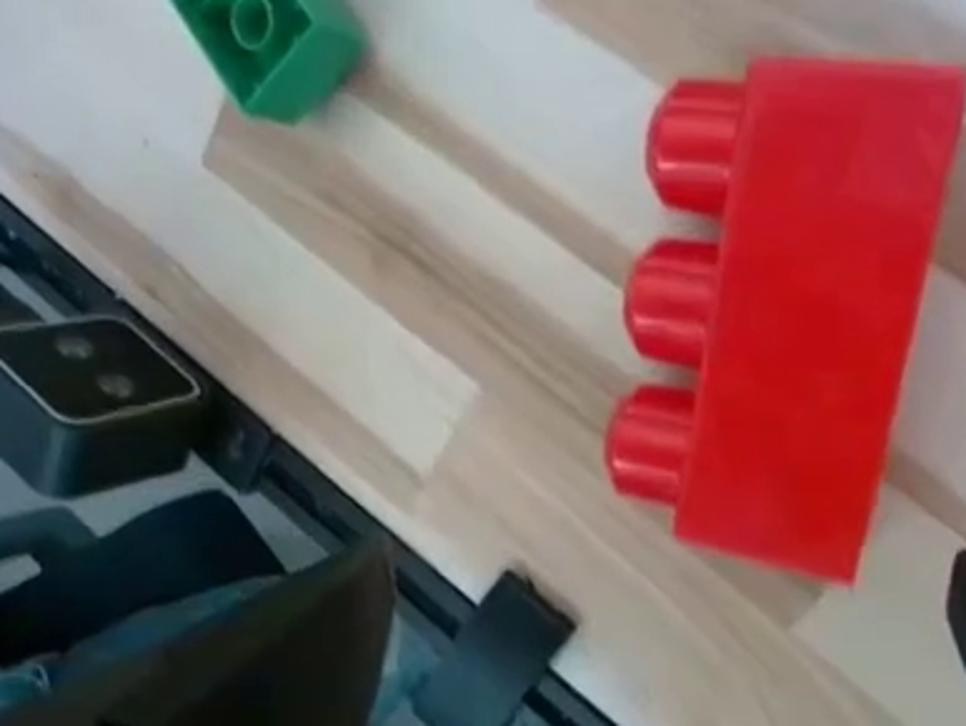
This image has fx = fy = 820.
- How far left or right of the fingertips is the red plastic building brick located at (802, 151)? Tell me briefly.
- 2.6 centimetres to the right, more or less.
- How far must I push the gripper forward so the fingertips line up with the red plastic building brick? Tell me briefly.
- About 5.9 centimetres, forward only.
